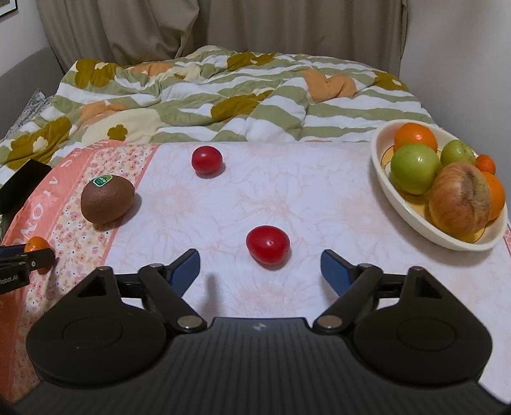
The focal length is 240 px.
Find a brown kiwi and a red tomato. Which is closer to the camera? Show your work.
Brown kiwi: pixel (107, 196), depth ≈ 19.6 cm
Red tomato: pixel (268, 244), depth ≈ 17.4 cm
Compare the depths: 17.4 < 19.6
Closer to the camera: red tomato
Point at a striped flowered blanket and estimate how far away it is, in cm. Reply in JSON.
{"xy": [215, 94], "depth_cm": 72.6}
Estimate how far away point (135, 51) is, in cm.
102.2
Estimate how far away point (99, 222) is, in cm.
20.2
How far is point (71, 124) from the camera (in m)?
0.677
